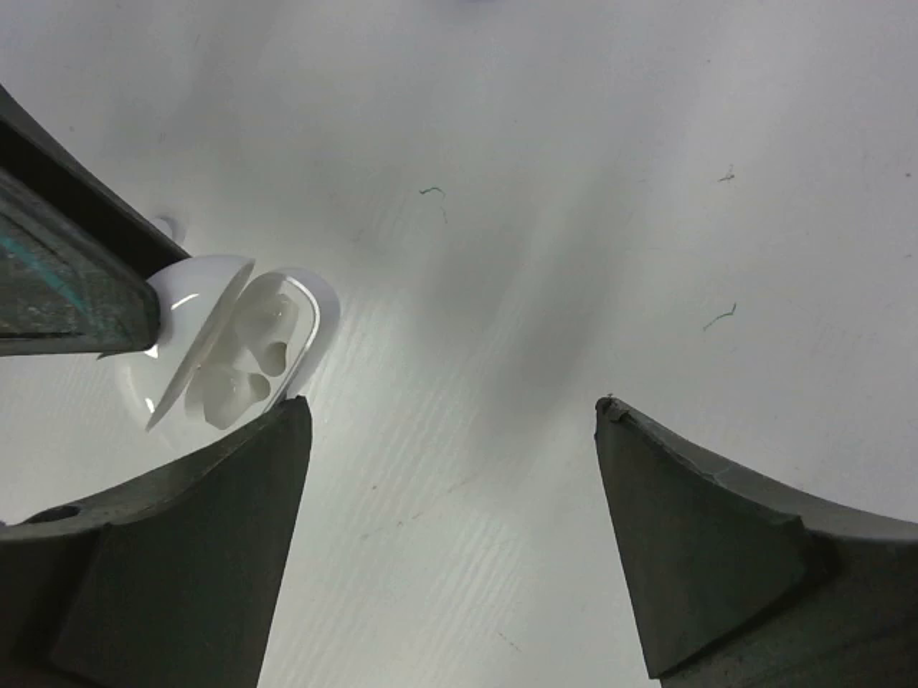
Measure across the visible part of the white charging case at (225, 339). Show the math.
Physical size ≈ 3.6 cm
Opposite edges: (181, 262), (266, 409)
Apparent size = sqrt((266 - 181)^2 + (409 - 262)^2) = 170 px
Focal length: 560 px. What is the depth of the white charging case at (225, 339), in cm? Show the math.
Distance = focal length * physical size / apparent size = 560 * 3.6 / 170 = 11.9 cm
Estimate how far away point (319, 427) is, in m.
0.259
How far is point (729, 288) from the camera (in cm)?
23.7
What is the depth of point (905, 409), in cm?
23.6
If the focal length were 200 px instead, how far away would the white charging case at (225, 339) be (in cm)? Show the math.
Distance = focal length * physical size / apparent size = 200 * 3.6 / 170 = 4.2 cm
